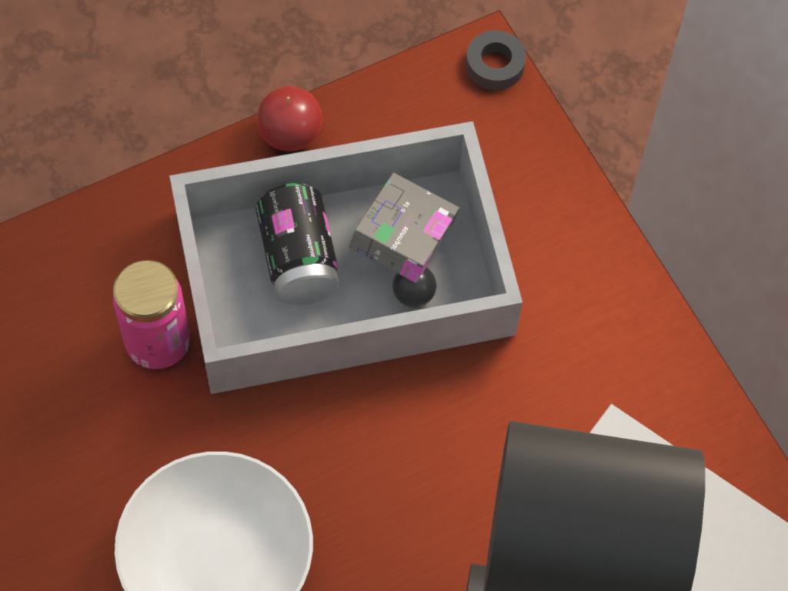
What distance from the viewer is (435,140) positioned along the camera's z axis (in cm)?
178.6

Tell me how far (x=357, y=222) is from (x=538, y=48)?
1.05m

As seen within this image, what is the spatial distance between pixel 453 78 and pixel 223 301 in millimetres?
346

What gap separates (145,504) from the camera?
166.7 cm

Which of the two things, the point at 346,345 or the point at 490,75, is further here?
the point at 490,75

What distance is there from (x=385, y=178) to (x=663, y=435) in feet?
1.24

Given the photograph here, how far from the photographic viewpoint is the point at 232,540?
5.510 ft

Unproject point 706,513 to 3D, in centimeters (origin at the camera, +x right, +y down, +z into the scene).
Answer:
(27.8, 19.4, 162.5)

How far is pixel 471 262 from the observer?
5.931 feet

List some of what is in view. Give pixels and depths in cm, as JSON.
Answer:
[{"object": "jar", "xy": [298, 244], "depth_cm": 173.8}, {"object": "box", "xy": [404, 227], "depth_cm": 174.6}]

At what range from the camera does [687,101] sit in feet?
7.49

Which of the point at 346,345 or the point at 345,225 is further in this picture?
the point at 345,225

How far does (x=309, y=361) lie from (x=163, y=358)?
0.14 meters

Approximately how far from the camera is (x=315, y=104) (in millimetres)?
1829

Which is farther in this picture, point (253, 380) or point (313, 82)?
point (313, 82)

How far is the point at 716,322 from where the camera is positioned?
2504 millimetres

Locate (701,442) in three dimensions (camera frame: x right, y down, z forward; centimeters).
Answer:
(29.1, 13.9, 173.5)

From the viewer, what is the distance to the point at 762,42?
2.03 meters
